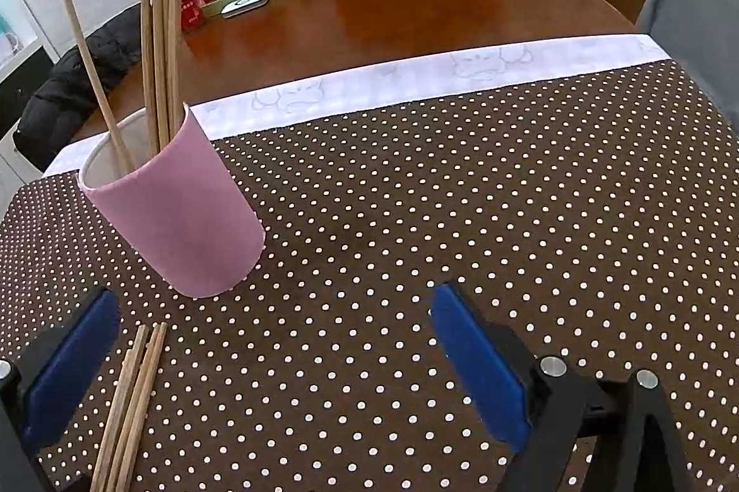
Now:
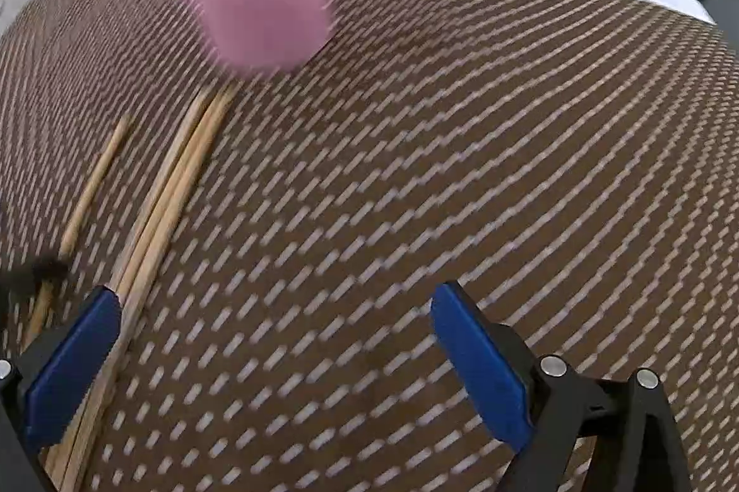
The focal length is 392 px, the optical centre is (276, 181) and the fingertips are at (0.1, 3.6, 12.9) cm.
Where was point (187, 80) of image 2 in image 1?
[141, 306]
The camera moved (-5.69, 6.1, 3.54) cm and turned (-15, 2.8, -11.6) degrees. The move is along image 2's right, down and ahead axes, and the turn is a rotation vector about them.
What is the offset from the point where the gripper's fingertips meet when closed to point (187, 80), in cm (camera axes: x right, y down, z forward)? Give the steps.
In image 1: (141, 306)
Lens distortion: too large to triangulate
Depth by eye ≈ 22.5 cm
Right of the camera ≈ -5.3 cm
Down from the camera ≈ -6.1 cm
Offset = (right, down, depth) − fingertips = (-5.3, -6.1, 22.5) − (0.1, 3.6, 12.9) = (-5.4, -9.7, 9.6) cm
Would closing now pinch that exact spot? no
